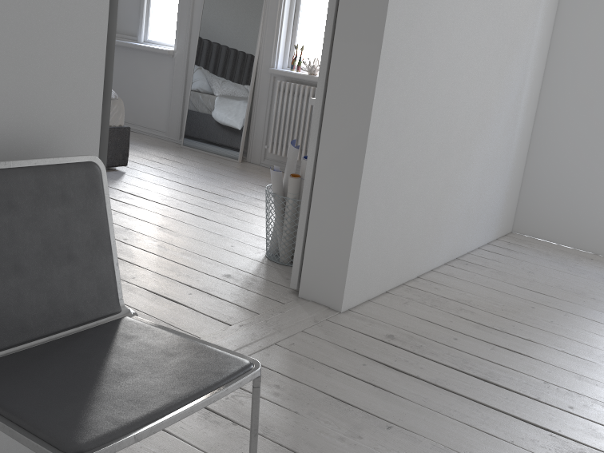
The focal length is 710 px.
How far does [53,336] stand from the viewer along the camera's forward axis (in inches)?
59.5

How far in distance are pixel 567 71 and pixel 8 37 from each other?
12.7 feet

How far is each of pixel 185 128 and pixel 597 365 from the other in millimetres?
4379

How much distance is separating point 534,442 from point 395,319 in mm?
930

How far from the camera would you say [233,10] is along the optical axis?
5925mm

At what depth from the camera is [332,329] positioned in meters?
2.85

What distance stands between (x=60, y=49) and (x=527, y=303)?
8.55 ft

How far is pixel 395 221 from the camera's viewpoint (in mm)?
3247

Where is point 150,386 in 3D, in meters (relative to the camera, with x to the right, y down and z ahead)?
(-0.28, 0.29, 1.33)

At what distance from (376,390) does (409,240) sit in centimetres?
118

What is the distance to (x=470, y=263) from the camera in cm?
401

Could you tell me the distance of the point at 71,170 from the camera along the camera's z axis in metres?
1.54

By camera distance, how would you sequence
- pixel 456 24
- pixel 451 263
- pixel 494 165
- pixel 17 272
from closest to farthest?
pixel 17 272
pixel 456 24
pixel 451 263
pixel 494 165

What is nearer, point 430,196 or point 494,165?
point 430,196

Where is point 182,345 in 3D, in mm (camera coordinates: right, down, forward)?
(-250, 249, 1512)

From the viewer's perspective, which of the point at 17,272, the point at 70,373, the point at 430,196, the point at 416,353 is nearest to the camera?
the point at 70,373

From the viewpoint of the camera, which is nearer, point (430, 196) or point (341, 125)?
point (341, 125)

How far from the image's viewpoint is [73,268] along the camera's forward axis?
5.08 feet

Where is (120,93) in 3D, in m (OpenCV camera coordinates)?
(-1.75, -1.29, 6.89)

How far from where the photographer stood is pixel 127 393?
1.30 metres

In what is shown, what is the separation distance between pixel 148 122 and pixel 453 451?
208 inches

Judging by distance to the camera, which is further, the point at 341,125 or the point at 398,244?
the point at 398,244

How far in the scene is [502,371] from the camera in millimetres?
2657
